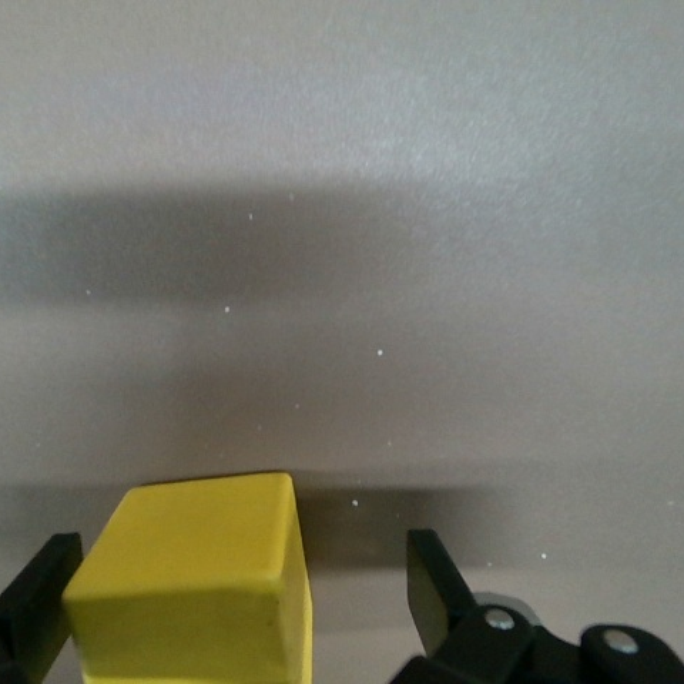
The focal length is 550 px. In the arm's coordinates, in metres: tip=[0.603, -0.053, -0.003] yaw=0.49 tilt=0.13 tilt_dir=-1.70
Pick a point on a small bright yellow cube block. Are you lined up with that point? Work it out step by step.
Small bright yellow cube block: pixel (188, 592)
Spot straight below the gripper: (246, 544)
Offset right in the image ≈ -0.007 m
Offset up in the image ≈ 0.014 m (measured in the arm's xy plane; from this camera angle, the point appears below the landing spot)
Image right, in the arm's axes = (cos(yaw), sin(yaw)) = (cos(0.49), sin(0.49)) = (0.882, 0.471)
Image up, in the arm's axes = (-sin(yaw), cos(yaw)) = (-0.471, 0.882)
Move = offset right × image right + offset up × image up = -0.007 × (0.882, 0.471) + 0.014 × (-0.471, 0.882) = (-0.013, 0.009) m
New position = tip + move = (0.603, -0.053) + (-0.013, 0.009) = (0.590, -0.044) m
Length of the move = √((-0.013)² + 0.009²) = 0.016 m
Lined up (within 0.02 m)? 0.016 < 0.02, so yes
